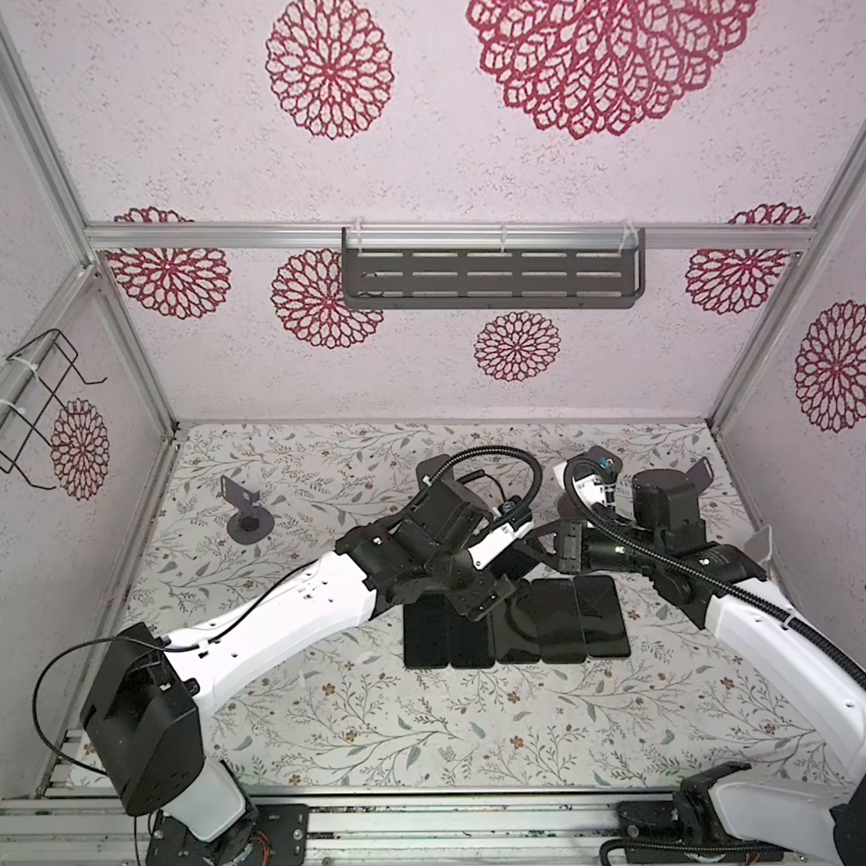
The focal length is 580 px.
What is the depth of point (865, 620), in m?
0.883
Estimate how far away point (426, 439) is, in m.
1.220
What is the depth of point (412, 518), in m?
0.608
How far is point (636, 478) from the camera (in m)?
0.643
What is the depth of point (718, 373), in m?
1.201
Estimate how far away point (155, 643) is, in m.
0.445
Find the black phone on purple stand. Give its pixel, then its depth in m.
(426, 635), 0.925 m
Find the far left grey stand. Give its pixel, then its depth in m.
(252, 523), 1.064 m
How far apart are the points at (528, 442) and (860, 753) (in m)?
0.838
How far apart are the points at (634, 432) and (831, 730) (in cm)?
83.6
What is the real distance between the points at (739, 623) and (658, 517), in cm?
13.8
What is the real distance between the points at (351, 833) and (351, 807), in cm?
3.1
